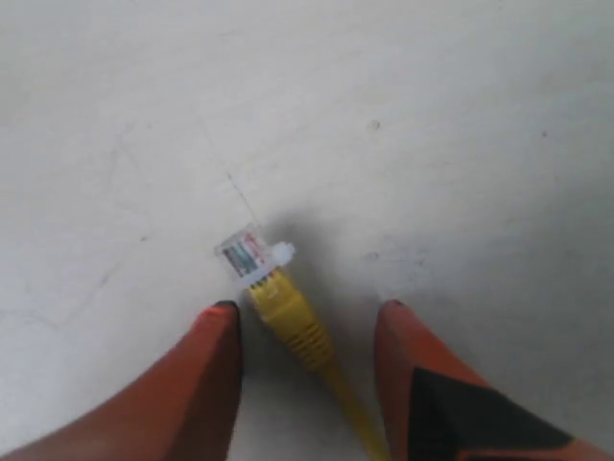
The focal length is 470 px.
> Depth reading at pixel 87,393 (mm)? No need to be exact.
123
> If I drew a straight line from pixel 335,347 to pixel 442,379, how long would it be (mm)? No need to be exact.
53
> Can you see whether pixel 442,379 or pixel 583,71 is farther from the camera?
pixel 583,71
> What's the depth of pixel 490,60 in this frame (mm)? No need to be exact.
146
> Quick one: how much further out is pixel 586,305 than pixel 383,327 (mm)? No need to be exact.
32
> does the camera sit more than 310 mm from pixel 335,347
No.
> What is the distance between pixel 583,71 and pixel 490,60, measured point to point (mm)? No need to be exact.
31
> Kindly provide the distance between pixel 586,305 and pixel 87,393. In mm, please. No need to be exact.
141
